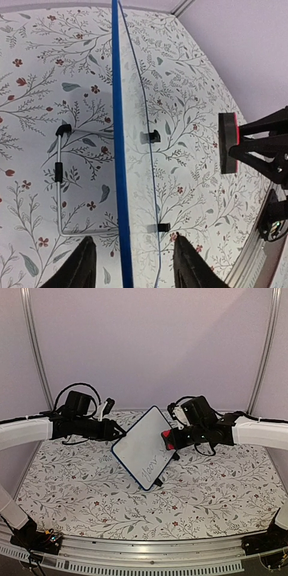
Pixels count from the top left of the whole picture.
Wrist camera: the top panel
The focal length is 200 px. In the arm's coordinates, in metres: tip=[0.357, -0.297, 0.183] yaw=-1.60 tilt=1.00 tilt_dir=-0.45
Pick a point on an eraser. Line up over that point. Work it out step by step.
Eraser: at (229, 143)
Going straight down, the gripper lands at: (130, 244)
Error right in the picture ≈ 0.117 m
Error up in the picture ≈ 0.086 m
Picture right, in the arm's axes = (cos(yaw), sin(yaw)) = (cos(-1.60), sin(-1.60)) = (-0.029, -1.000)
Picture up, in the arm's axes = (-sin(yaw), cos(yaw)) = (1.000, -0.029)
Move = error right * picture right + error up * picture up = 0.117 * (-0.029, -1.000) + 0.086 * (1.000, -0.029) = (0.083, -0.119) m
Target = tip + move = (0.357, -0.297) + (0.083, -0.119) = (0.440, -0.416) m
Length of the move = sqrt(0.083^2 + (-0.119)^2) = 0.145 m
Lined up to begin with (within 0.02 m)? 0.145 >= 0.02, so no
